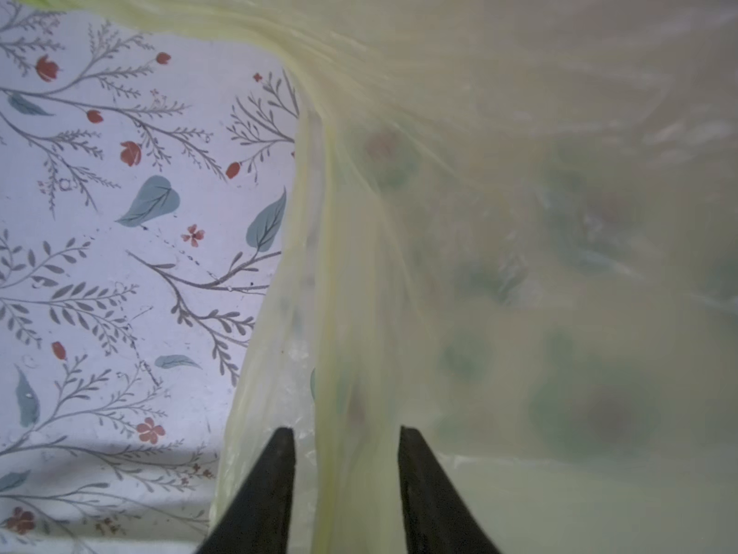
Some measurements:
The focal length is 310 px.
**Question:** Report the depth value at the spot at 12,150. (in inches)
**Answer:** 5.7 in

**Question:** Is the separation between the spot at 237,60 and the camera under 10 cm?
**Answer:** no

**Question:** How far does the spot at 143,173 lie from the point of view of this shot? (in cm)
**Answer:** 15.2 cm

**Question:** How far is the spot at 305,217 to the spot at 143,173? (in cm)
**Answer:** 8.6 cm

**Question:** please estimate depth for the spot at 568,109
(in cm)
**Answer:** 16.7 cm

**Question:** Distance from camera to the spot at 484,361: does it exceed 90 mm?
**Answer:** yes

